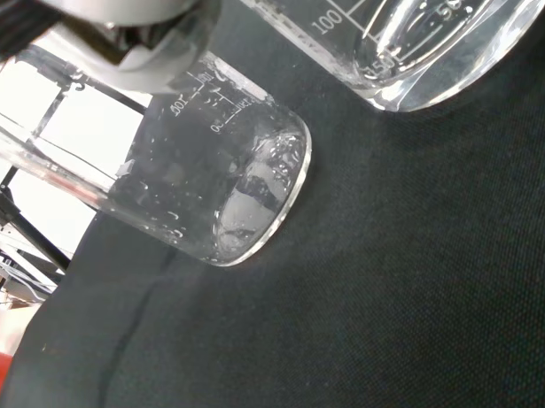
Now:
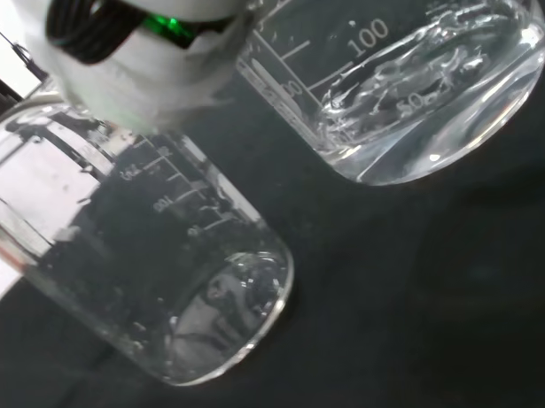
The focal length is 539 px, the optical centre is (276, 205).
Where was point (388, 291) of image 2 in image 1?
[397, 137]
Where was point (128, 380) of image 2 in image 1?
[189, 273]
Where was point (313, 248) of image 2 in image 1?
[330, 118]
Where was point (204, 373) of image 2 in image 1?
[245, 249]
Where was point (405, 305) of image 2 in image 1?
[412, 145]
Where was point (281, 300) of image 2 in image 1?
[302, 170]
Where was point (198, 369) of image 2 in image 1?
[241, 248]
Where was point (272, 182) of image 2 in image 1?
[292, 69]
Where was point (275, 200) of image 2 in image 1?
[295, 85]
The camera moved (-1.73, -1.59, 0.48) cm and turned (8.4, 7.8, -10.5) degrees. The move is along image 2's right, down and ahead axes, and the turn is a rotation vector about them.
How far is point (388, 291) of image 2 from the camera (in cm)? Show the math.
Match in image 1: (397, 137)
Lens distortion: small
With the camera's turn undone = (397, 137) rotated by (-8.4, -7.8, 10.5) degrees = (325, 233)
Disparity in x = 325 - 388 = -63 px
Pixels from centre = 325 - 276 = 49 px
Depth = (focal length · move right - pixels from centre · move ahead) / disparity = (539 · (-1.73) - 49 · 0.48) / (-63) = (-932.47 - 23.52) / (-63) = -955.99 / (-63) = 15.2 cm
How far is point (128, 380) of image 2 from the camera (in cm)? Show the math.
Match in image 1: (189, 273)
Lens distortion: small
With the camera's turn undone = (189, 273) rotated by (-8.4, -7.8, 10.5) degrees = (89, 334)
Disparity in y = 334 - 380 = -46 px
Pixels from centre = 334 - 205 = 129 px
Depth = (focal length · move down - pixels from centre · move ahead) / disparity = (539 · (-1.59) - 129 · 0.48) / (-46) = (-857.01 - 61.92) / (-46) = -918.93 / (-46) = 20.0 cm
